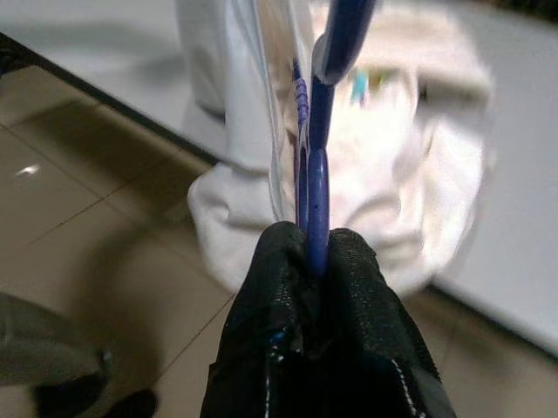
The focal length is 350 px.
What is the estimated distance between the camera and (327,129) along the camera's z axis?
8.1cm

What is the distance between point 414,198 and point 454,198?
0.108ft

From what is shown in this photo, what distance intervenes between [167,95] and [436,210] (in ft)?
0.840

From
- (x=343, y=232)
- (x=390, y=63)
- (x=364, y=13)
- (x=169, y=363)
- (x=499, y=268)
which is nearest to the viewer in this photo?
(x=364, y=13)

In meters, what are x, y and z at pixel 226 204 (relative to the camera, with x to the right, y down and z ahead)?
(-0.039, -0.002, 0.261)

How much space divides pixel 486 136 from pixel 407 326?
0.366 metres

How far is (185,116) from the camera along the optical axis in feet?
1.023

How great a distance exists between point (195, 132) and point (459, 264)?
225 mm

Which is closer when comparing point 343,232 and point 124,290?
point 343,232

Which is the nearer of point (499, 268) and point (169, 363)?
point (499, 268)

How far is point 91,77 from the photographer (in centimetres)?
33.9

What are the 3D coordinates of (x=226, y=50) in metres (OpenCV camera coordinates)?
(-0.030, -0.089, 0.200)

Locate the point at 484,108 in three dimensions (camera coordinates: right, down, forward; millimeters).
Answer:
(234, -112, 404)

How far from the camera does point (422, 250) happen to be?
0.235 m

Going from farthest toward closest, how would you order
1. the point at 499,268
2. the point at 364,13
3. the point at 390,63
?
the point at 390,63
the point at 499,268
the point at 364,13

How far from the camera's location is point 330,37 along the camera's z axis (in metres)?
0.061

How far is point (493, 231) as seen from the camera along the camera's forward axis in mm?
268

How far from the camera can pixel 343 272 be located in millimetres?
73

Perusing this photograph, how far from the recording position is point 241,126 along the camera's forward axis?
0.218 metres

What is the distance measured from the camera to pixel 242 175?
0.805 feet

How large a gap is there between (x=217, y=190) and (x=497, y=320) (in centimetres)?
20.8

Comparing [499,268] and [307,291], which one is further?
[499,268]

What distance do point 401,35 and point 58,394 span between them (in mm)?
632
